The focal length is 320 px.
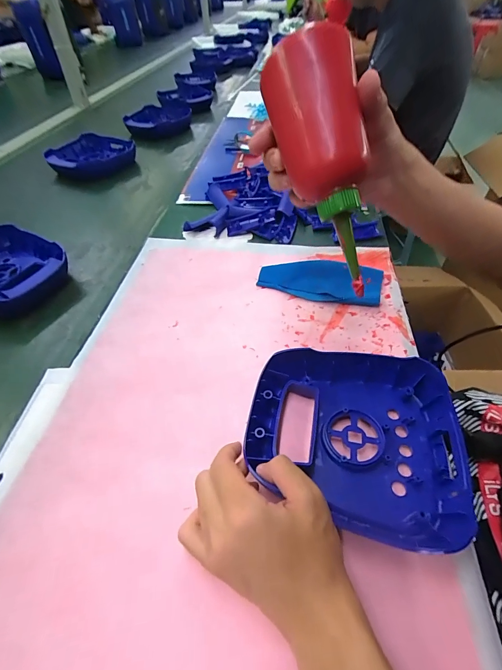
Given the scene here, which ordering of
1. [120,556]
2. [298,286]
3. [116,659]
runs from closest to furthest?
[116,659] < [120,556] < [298,286]

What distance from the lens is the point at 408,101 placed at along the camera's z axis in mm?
1001

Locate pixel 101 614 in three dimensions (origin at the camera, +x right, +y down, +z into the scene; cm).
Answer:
(-10.4, 19.4, 22.1)

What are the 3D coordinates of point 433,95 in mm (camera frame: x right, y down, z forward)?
(592, -776, 1032)

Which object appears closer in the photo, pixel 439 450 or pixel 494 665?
pixel 494 665

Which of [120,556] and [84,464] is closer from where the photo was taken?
[120,556]

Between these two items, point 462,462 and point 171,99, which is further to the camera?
point 171,99

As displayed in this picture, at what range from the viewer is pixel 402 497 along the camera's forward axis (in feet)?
0.873

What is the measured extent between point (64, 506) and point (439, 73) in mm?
1430

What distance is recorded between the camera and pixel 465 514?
236mm

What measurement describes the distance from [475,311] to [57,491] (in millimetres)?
1366

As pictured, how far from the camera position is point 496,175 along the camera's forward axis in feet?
4.044

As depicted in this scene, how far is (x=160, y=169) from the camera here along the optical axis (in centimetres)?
74.4

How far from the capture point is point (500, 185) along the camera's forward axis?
1.251 meters

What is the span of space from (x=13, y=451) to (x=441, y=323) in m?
1.328

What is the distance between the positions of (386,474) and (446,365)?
1.095 metres

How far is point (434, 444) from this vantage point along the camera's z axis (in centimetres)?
29.2

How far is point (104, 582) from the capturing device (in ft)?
0.768

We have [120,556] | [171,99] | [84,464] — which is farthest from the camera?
[171,99]

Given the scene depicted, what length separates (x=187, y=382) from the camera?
346 mm

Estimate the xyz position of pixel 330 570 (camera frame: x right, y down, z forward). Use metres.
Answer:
(0.049, 0.146, 0.197)

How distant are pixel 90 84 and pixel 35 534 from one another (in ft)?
4.299

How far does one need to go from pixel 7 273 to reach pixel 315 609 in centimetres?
55.8
